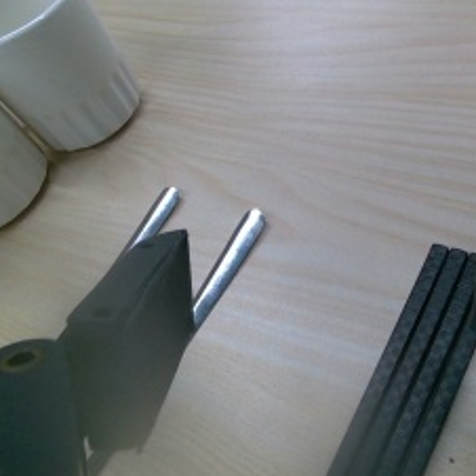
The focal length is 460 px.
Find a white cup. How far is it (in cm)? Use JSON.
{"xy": [30, 38], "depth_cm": 19.1}
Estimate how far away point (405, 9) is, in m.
0.246
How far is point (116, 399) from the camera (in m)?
0.068
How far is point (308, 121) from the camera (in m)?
0.216
